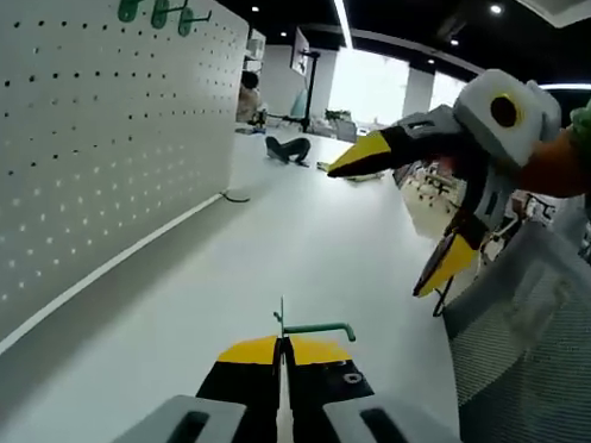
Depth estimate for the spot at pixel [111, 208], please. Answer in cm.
The camera is 23.7 centimetres from the spot at pixel [111, 208].

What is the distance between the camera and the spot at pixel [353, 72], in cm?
That's 480.0 centimetres.

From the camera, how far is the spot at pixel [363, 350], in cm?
Roughly 22.7 centimetres.

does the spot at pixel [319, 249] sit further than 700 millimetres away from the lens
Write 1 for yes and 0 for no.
0

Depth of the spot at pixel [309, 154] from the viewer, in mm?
Maybe 1097 millimetres.

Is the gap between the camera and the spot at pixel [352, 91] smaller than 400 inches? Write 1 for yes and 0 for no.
1

